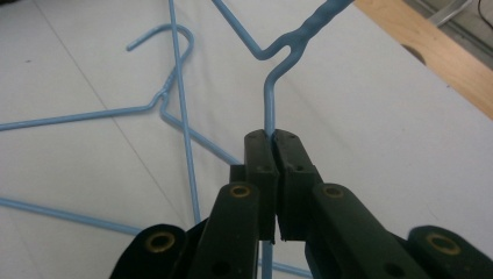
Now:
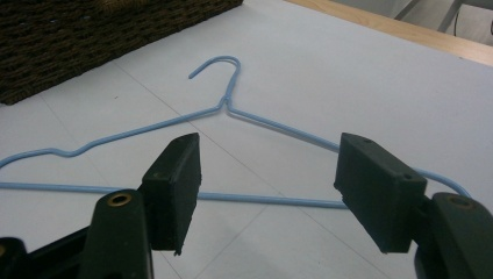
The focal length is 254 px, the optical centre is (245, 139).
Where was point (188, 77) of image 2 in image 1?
[126, 48]
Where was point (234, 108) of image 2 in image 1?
[167, 112]
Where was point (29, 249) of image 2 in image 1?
out of view
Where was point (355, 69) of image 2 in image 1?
[327, 77]
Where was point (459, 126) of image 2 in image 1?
[407, 180]
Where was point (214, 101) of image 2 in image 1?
[150, 94]
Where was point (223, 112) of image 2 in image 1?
[157, 111]
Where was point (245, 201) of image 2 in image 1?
hidden
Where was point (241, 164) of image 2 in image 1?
[158, 189]
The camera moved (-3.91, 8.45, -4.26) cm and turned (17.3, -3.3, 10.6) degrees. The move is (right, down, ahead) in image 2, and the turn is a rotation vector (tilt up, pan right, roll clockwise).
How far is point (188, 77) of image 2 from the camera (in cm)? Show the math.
In image 1: (126, 48)
Lens distortion: small
With the camera's turn undone = (126, 48) rotated by (-17.3, 3.3, -10.6) degrees = (142, 149)
Disparity in y = 149 - 77 = 72 px
Pixels from centre = 149 - 139 = 10 px
Depth = (focal length * move down - pixels from centre * move ahead) / disparity = (254 * 8.45 - 10 * (-4.26)) / 72 = (2146.3 - (-42.6)) / 72 = 2188.9 / 72 = 30.4 cm
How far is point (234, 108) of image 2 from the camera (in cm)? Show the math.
In image 1: (167, 112)
Lens distortion: small
With the camera's turn undone = (167, 112) rotated by (-17.3, 3.3, -10.6) degrees = (185, 203)
Disparity in y = 203 - 108 = 95 px
Pixels from centre = 203 - 139 = 64 px
Depth = (focal length * move down - pixels from centre * move ahead) / disparity = (254 * 8.45 - 64 * (-4.26)) / 95 = (2146.3 - (-272.64)) / 95 = 2418.94 / 95 = 25.5 cm
